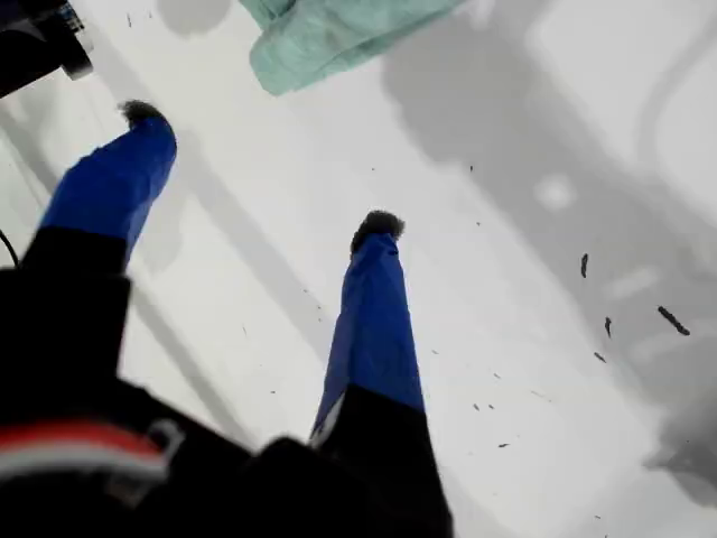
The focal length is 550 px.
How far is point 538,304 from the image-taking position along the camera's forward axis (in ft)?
0.86

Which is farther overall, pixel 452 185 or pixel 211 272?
pixel 211 272

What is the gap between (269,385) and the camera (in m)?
0.40

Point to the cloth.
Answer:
[325, 39]

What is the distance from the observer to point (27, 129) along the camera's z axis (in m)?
0.45

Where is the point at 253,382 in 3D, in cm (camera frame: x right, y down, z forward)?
(-7.6, 8.5, 41.3)

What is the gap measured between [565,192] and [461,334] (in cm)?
9.4

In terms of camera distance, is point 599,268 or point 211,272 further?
point 211,272

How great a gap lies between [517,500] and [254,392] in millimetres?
201

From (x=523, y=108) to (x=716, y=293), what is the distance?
106mm

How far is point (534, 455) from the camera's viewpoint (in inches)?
11.67

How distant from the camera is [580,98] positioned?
0.22 metres

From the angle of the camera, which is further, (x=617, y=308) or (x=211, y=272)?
(x=211, y=272)

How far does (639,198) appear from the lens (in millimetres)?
220

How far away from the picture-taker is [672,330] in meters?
0.23

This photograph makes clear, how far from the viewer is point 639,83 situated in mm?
205

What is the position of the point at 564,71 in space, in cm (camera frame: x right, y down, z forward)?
(8.2, -7.8, 21.8)

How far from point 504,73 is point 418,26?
0.139 feet
